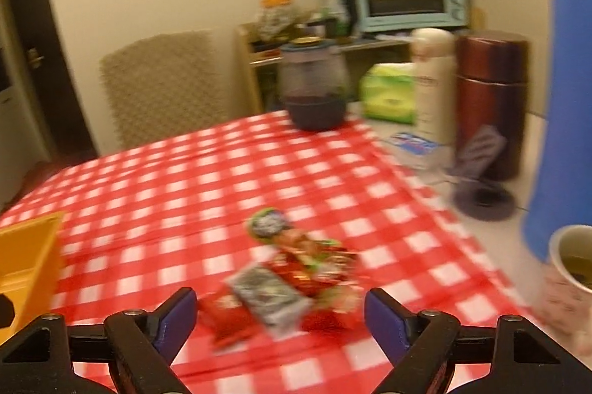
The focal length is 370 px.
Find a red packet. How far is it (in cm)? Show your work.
Pixel: (225, 313)
Endpoints: (208, 326), (245, 306)
Span in the image = √((245 - 208)² + (326 - 306)²) = 42 px
Real span ≈ 3.9 cm
Distance = focal length × real span / span in the image = 370 × 3.9 / 42 = 34.4 cm
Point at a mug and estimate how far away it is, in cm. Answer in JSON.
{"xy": [579, 311], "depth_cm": 21.5}
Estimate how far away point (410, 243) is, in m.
0.39
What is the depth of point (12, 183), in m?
2.44
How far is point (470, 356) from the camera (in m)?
0.08
